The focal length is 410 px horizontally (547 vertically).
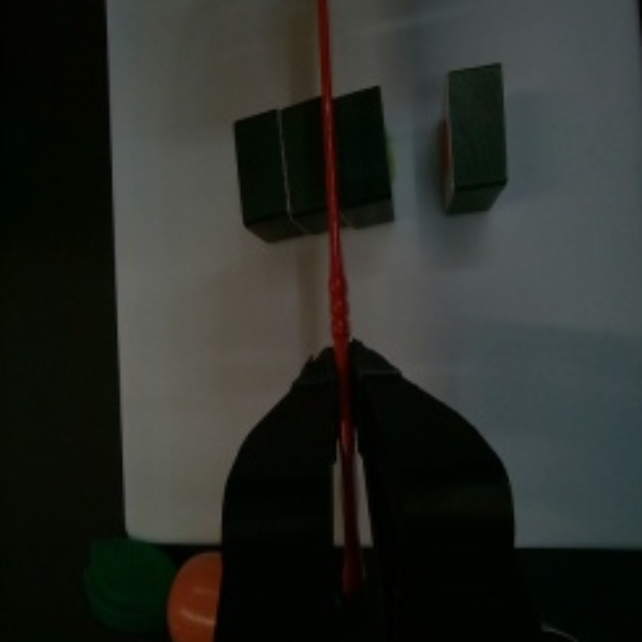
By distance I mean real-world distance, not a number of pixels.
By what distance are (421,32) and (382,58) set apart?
0.071ft

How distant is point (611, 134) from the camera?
0.614 feet

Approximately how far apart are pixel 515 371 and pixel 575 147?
85 millimetres

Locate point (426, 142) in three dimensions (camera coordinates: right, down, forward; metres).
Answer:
(0.054, -0.068, 0.207)

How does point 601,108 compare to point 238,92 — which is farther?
point 238,92

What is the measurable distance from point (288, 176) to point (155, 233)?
0.335 ft

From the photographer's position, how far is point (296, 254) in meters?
0.220

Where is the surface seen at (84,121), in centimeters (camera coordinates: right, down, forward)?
(-14.8, -9.4, 25.4)

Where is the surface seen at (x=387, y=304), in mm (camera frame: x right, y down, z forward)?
(34, -7, 209)

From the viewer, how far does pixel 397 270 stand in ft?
0.684

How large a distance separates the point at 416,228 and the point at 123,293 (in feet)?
0.564

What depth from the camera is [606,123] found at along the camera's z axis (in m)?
0.188

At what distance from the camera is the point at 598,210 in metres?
0.188

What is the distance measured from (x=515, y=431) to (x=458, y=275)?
0.062 meters

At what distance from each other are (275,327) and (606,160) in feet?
0.565

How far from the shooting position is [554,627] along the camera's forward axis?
0.186m

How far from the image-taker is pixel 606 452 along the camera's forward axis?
18.4 centimetres

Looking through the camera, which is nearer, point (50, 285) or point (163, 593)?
point (163, 593)

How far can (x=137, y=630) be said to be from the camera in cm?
20.7

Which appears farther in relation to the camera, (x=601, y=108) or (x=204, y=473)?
(x=204, y=473)

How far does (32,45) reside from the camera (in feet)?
0.872
